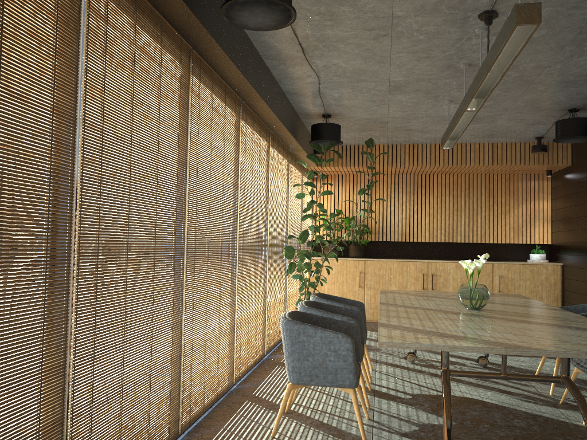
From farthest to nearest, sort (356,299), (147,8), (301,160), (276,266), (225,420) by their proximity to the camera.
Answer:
(356,299) > (301,160) > (276,266) > (225,420) > (147,8)

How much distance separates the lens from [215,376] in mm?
4750

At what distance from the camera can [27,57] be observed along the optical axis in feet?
7.20

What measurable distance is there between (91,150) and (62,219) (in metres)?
0.44

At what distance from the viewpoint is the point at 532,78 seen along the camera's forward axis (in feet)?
19.3

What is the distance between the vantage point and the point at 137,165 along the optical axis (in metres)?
3.19

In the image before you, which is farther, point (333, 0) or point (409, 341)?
point (333, 0)

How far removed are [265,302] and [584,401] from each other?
13.4ft

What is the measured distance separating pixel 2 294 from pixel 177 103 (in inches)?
83.1

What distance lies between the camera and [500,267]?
9827 millimetres

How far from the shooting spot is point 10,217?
6.91ft

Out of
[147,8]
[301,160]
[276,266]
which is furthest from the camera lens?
[301,160]

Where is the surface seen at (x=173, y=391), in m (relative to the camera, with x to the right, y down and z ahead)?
(-0.90, 1.28, 3.80)

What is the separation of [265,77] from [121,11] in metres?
2.70

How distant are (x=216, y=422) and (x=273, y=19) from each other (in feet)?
10.6

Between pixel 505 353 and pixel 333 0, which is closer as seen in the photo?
pixel 505 353

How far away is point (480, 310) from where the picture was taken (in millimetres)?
4878

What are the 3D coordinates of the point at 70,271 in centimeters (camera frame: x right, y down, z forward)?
(-112, 26, 256)

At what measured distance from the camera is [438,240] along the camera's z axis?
10635 millimetres

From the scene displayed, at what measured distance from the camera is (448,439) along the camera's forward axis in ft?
10.8

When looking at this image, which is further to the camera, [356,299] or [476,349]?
[356,299]

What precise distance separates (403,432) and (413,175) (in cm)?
753

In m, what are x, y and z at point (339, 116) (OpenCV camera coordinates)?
(0.70, -1.58, 7.74)
